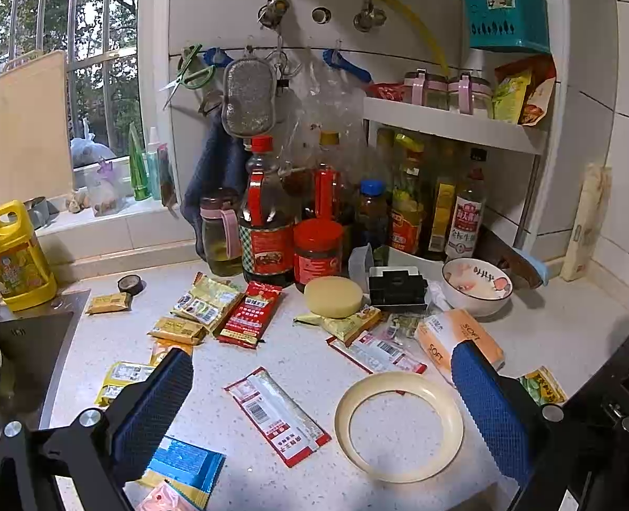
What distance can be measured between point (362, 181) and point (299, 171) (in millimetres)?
121

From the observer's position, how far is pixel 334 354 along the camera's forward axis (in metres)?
0.434

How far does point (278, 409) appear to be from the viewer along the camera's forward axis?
1.130 feet

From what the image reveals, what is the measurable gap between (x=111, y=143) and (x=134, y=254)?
0.365 meters

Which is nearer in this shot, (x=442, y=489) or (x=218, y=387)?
(x=442, y=489)

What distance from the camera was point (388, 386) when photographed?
375 mm

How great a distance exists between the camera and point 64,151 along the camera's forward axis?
0.553 m

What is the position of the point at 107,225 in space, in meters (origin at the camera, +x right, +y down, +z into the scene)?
(-0.423, -0.062, 0.556)

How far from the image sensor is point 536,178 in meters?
0.469

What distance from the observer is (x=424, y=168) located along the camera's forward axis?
0.550m

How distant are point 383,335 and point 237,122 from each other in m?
0.413

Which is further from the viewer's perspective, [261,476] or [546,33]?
[546,33]

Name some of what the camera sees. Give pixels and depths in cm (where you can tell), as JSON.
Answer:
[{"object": "tissue pack", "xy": [458, 338]}, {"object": "red-and-white wrapper", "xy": [277, 414], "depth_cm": 33.8}, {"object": "cream plastic ring", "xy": [398, 426]}, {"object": "bowl", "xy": [476, 285], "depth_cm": 52.7}]

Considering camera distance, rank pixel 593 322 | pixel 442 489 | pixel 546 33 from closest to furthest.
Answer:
1. pixel 442 489
2. pixel 546 33
3. pixel 593 322

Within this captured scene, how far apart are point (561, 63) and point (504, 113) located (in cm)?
16.1

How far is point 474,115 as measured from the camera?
436mm

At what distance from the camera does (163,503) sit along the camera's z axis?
227mm

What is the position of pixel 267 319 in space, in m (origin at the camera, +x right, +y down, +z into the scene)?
(-0.073, 0.098, 0.485)
